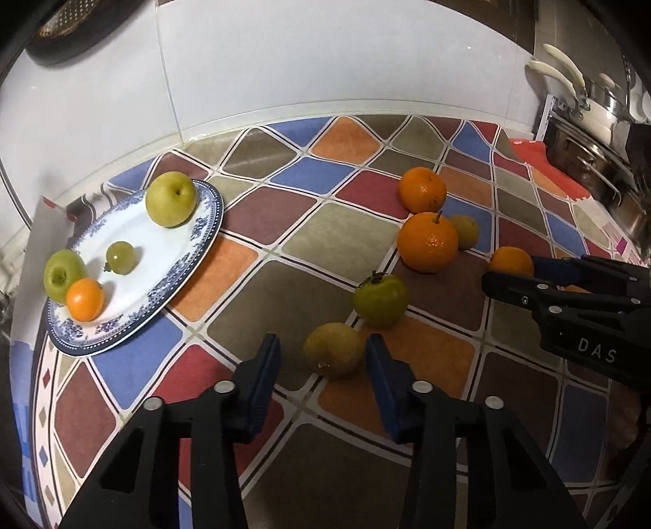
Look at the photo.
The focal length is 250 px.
Determine whether the spot at pixel [399, 149] is positioned at a distance of less than 20 cm from the camera. True or false?
=> false
Need to know the nearer one: the spot at pixel [371, 123] or the spot at pixel [524, 252].
=> the spot at pixel [524, 252]
From this vantage point, how far off is the spot at pixel [465, 350]?
=> about 12.3 cm
Give the depth of the spot at pixel [495, 151] relative to the camera.
=> about 32.1 cm
The spot at pixel [252, 170] further away than the spot at pixel [405, 304]? True or false?
=> true
